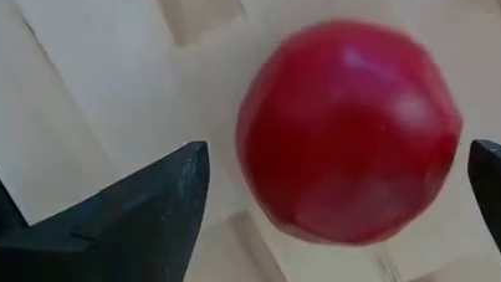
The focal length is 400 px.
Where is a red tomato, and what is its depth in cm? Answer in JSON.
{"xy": [348, 119], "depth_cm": 9.6}
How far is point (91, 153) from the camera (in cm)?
16.5
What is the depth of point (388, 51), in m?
0.103
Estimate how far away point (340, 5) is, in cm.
14.6
